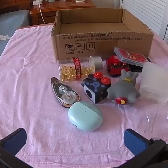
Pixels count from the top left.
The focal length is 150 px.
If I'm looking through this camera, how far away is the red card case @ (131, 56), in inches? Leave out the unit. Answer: 12.6
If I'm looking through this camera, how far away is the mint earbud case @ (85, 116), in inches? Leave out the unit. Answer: 9.4
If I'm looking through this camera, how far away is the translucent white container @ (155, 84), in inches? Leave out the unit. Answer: 10.1
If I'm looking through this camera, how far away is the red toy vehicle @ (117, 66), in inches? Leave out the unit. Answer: 12.3
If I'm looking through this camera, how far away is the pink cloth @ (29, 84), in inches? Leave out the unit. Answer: 12.8
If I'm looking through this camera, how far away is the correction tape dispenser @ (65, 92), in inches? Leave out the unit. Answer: 11.3
